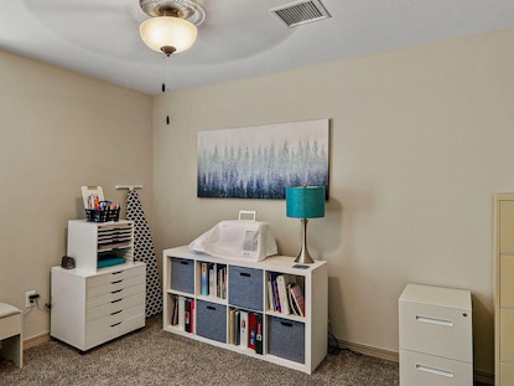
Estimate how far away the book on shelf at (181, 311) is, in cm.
341.4
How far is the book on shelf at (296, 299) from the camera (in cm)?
282.4
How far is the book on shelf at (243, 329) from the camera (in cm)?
304.1
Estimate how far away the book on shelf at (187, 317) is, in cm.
337.1
